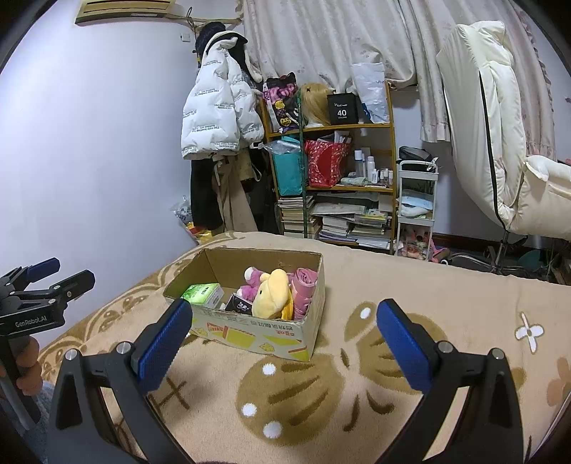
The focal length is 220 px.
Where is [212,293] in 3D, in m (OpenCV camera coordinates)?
(-0.117, 0.092, 0.341)

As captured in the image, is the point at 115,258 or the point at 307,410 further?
the point at 115,258

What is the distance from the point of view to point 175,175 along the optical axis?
1294 mm

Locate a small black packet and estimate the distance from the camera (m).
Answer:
(241, 304), 0.329 m

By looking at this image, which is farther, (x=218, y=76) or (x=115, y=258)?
(x=115, y=258)

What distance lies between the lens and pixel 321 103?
0.982 metres

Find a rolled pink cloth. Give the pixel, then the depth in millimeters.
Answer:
[303,288], 263 millimeters

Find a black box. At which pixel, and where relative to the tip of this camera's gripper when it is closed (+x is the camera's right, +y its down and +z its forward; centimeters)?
(342, 109), offset (28.4, -66.5, 79.7)

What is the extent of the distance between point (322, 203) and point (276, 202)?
0.278 metres

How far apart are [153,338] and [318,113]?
1196 mm

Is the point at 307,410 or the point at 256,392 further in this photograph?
the point at 256,392

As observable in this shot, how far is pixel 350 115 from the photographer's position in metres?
0.931

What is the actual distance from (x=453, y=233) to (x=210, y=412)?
4.915 feet

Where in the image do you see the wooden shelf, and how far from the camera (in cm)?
(357, 125), 93.2 cm

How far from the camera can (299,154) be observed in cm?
108.7

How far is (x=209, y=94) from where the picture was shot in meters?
0.884

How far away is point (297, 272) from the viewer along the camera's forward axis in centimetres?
28.9

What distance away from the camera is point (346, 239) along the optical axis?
1.220 m

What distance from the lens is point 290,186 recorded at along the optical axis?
119.6cm

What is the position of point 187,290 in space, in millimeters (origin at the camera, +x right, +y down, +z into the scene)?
(-177, 97, 367)

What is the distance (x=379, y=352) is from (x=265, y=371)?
0.179 metres
